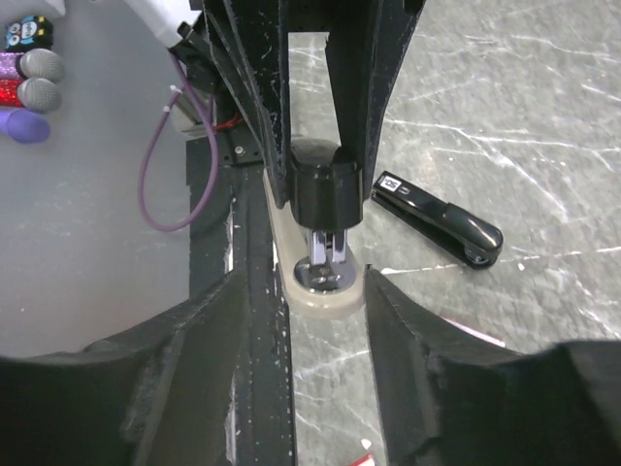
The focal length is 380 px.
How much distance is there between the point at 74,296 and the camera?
1.602 feet

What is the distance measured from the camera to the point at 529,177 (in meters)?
0.422

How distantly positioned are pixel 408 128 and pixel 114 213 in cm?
39.8

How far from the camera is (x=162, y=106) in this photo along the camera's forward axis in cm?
53.7

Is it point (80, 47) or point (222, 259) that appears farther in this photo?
point (80, 47)

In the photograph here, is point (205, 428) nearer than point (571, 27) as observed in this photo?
Yes

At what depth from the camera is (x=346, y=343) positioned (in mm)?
413

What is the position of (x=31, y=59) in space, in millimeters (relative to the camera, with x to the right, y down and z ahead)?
(-414, -248, 546)

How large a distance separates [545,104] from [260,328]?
0.420 meters

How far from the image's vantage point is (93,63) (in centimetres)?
58.2

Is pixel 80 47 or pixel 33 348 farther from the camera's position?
pixel 80 47

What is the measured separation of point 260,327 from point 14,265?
0.369 metres

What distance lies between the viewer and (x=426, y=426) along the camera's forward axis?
6.9 centimetres

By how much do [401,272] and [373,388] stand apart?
126 mm

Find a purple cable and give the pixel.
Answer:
(143, 176)

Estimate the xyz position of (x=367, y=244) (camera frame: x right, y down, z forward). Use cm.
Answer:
(5.6, 1.5, 43.7)

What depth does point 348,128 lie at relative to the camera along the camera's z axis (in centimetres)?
15.5

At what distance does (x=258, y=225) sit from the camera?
1.526ft
